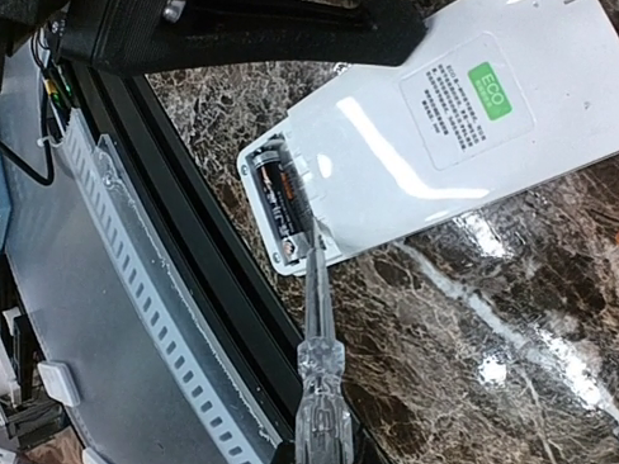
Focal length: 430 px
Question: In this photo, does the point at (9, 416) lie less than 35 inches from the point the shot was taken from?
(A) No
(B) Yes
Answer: A

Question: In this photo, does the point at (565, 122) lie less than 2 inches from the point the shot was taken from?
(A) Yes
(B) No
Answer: B

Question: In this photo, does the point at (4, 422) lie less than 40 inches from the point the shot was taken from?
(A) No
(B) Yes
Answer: A

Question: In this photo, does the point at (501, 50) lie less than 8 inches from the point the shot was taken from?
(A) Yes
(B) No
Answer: A

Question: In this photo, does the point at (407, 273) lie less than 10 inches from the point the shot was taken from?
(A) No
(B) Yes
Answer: B

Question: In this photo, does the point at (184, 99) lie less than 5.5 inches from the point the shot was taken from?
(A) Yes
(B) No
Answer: B

